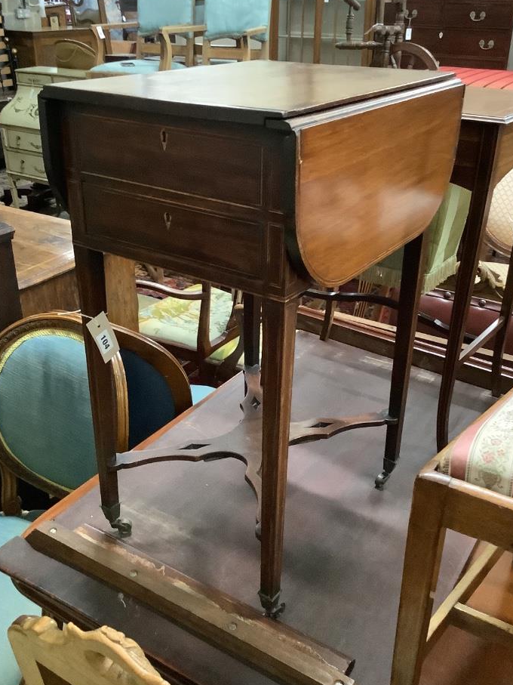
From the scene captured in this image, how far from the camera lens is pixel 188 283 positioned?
11.7 ft

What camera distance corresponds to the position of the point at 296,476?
4.40 feet

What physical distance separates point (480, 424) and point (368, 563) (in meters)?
0.43

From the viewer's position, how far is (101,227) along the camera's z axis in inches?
36.1

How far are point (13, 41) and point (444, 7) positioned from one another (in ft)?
12.7

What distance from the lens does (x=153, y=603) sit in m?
1.02

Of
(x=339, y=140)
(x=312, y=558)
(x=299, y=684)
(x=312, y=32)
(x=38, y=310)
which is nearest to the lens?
(x=339, y=140)

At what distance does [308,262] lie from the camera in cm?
75

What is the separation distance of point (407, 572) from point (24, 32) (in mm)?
6168

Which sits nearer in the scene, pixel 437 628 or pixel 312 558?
pixel 437 628

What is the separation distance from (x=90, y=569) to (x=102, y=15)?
6.03 meters

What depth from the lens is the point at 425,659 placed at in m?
1.07

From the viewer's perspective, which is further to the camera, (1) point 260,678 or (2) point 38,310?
(2) point 38,310

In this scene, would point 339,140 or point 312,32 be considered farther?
point 312,32

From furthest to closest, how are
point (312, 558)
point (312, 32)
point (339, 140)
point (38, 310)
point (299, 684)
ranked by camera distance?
point (312, 32), point (38, 310), point (312, 558), point (299, 684), point (339, 140)

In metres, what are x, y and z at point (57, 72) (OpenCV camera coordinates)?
(-1.36, -1.85, 4.40)

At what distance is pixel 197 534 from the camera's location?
1187 millimetres

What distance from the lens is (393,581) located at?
3.63ft

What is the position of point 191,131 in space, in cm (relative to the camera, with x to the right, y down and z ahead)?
(-8, -25, 75)

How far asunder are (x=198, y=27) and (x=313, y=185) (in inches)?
173

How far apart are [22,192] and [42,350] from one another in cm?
354

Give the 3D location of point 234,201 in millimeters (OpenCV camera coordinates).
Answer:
(-25, -165, 758)

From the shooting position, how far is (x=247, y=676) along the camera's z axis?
3.11ft
